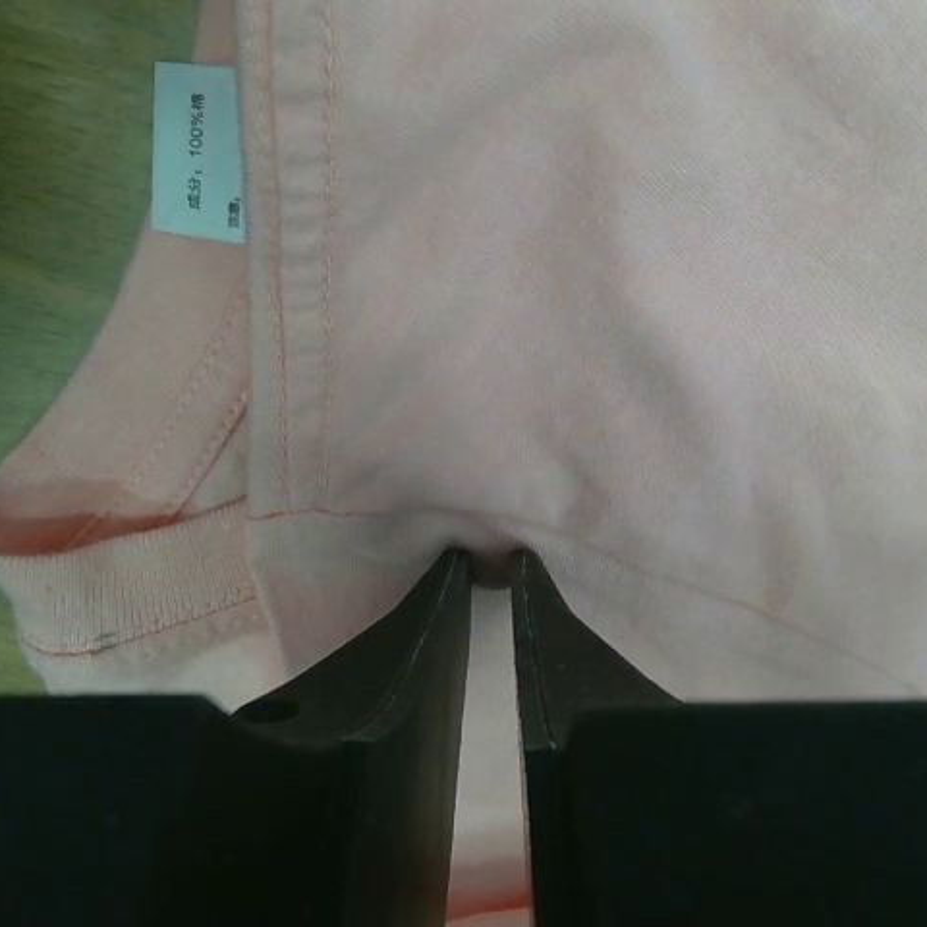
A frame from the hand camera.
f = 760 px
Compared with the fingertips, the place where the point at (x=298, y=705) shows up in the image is lower.
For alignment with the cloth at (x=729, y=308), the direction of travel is right.
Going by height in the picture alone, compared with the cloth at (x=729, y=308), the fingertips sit lower.
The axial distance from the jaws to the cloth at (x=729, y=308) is 28 mm.
